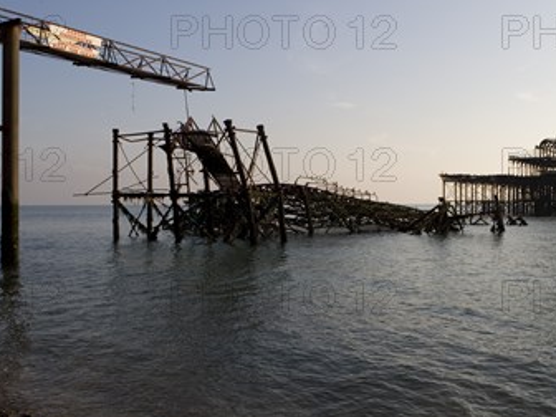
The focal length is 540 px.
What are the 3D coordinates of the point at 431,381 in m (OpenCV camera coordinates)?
(2.78, 3.14, 9.51)

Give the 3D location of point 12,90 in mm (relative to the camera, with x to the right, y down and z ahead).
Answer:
(-9371, -4214, 20168)

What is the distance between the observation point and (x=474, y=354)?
1127 centimetres

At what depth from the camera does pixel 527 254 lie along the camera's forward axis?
33435mm

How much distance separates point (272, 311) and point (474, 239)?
113ft

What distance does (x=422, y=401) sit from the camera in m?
8.56

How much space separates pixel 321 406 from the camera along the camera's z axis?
27.5 ft

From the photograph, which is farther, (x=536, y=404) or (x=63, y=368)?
(x=63, y=368)

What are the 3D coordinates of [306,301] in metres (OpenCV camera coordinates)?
(0.97, 3.01, 17.25)

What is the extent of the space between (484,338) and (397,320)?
2.69 meters

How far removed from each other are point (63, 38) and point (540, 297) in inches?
889

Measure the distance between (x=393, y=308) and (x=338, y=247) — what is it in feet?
65.9

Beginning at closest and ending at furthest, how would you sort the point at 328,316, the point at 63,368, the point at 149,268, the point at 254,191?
the point at 63,368 < the point at 328,316 < the point at 149,268 < the point at 254,191

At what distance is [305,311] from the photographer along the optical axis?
15752mm

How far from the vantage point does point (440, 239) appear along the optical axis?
151ft

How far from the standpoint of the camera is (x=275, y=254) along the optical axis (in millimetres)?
31294

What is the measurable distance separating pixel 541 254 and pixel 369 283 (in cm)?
1823

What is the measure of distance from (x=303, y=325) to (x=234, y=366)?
3.83 metres

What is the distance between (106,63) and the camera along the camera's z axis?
27.5 meters

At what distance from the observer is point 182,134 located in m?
34.1

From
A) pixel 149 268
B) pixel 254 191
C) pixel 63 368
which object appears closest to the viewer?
pixel 63 368

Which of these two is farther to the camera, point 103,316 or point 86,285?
point 86,285

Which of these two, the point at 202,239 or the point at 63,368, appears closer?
the point at 63,368
